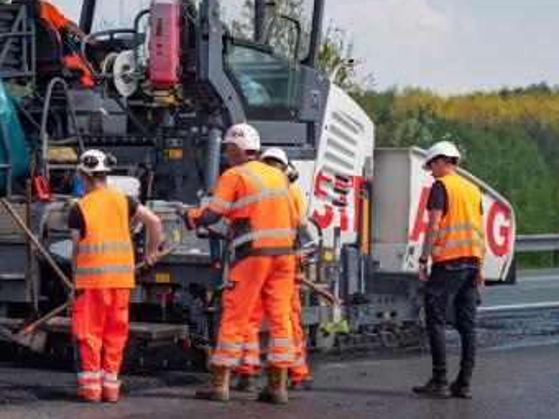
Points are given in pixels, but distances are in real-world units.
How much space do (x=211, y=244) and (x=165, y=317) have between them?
0.70 m

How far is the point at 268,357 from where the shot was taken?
11.4 metres

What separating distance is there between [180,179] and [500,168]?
124ft

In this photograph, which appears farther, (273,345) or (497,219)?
(497,219)

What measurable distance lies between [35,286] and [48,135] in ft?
4.45

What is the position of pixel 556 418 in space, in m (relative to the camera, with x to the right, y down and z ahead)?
(1.65, 1.25, 10.83)

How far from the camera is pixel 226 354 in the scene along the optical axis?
11410 mm

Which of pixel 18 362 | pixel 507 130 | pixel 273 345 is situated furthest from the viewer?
pixel 507 130

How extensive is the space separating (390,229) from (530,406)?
3.52m

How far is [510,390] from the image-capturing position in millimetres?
12425

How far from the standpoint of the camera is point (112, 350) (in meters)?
11.4

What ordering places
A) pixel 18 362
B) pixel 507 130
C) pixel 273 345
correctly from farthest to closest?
pixel 507 130
pixel 18 362
pixel 273 345

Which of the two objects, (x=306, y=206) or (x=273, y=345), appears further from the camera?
(x=306, y=206)

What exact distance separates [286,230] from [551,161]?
173 ft

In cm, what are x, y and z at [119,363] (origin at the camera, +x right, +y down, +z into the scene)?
(-102, 98, 1139)

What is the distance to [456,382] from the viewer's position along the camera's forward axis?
39.7ft

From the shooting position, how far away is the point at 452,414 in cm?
1102

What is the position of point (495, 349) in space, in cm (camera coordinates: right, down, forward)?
(187, 121, 1567)

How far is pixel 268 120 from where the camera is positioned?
13.6 m

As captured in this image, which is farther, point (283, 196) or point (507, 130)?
point (507, 130)

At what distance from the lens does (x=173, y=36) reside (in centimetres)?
1271

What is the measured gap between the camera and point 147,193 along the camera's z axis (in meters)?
13.4

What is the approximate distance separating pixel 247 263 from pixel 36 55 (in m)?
3.06
